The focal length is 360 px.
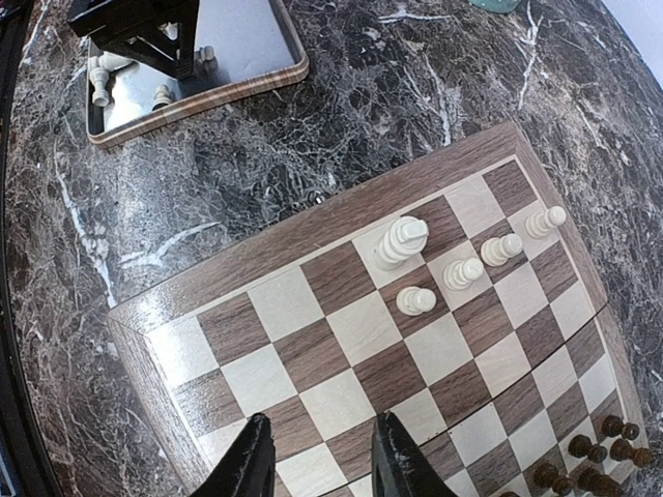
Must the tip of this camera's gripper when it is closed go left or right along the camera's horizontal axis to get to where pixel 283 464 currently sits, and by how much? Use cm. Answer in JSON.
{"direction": "left", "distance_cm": 2.1}

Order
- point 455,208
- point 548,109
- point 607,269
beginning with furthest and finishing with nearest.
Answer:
point 548,109 > point 607,269 > point 455,208

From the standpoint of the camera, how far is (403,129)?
0.23 meters

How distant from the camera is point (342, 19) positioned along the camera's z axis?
25.0cm

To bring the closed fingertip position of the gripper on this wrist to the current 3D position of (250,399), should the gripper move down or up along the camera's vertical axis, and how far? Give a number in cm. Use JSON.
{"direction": "down", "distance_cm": 2.5}

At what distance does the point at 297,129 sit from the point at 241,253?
0.10 metres

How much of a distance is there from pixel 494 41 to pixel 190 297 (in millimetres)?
317

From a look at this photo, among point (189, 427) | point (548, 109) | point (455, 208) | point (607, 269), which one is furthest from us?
point (548, 109)

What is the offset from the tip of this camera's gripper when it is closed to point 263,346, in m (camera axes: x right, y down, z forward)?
(-0.030, -0.002, 0.082)

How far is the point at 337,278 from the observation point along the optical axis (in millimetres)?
184

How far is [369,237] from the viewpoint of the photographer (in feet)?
0.62

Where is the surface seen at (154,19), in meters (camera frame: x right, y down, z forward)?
(-0.094, -0.130, 0.156)

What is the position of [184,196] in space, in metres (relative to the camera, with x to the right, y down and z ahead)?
(-0.088, -0.034, 0.216)

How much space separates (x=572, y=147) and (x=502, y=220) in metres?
0.13

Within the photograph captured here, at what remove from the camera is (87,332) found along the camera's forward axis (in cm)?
19.5

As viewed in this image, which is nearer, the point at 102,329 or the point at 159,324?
the point at 159,324

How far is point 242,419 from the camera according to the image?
0.17 meters

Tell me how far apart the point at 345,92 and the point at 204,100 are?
98mm

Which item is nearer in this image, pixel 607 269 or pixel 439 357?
pixel 439 357

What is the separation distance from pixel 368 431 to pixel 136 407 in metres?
0.14

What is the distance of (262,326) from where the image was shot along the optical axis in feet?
0.58

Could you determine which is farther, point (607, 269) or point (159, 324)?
point (607, 269)

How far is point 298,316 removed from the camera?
0.589 feet

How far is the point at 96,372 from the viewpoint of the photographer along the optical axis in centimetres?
19.0

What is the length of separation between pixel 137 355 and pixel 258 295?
0.08 metres

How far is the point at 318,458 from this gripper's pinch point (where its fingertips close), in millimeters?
91

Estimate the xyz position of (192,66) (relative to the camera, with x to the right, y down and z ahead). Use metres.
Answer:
(-0.093, -0.130, 0.220)
